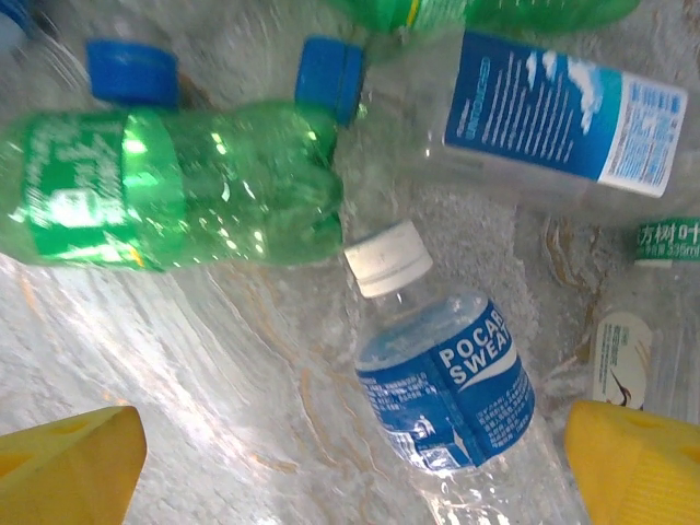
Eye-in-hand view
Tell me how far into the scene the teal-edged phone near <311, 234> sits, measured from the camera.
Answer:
The camera can't see the teal-edged phone from here.
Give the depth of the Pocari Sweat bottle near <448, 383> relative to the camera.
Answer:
0.147 meters
